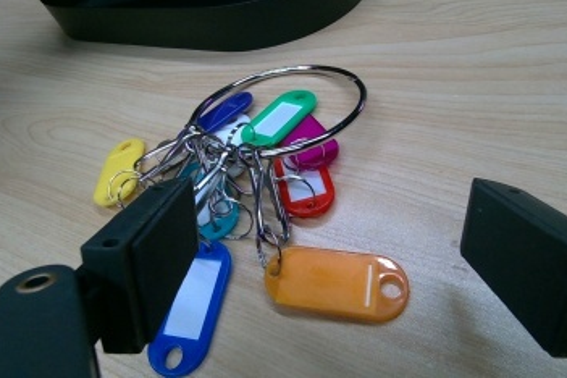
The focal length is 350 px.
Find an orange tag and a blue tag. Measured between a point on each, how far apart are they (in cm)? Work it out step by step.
Orange tag: pixel (346, 285), depth ≈ 11.4 cm
Blue tag: pixel (188, 330), depth ≈ 11.7 cm
Offset across the image ≈ 5.5 cm
Depth offset = 11.7 − 11.4 = 0.3 cm
Total distance = √(offset across the image² + depth offset²) = √(5.5² + 0.3²) = 5.5 cm
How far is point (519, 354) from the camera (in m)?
0.10
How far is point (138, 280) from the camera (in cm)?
6.5
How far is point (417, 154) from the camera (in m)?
0.15
